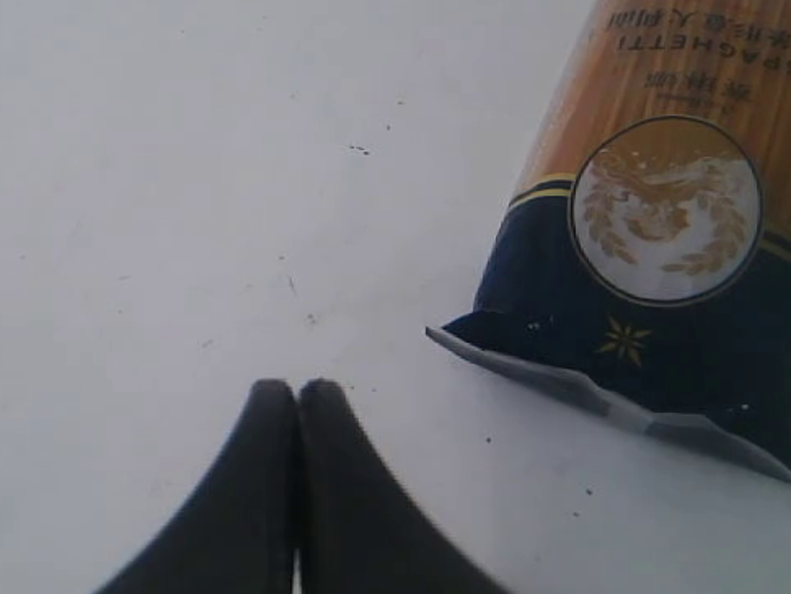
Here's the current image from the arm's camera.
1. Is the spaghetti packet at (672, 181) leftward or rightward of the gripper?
Right
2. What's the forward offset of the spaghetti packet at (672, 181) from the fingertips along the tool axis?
0.137 m
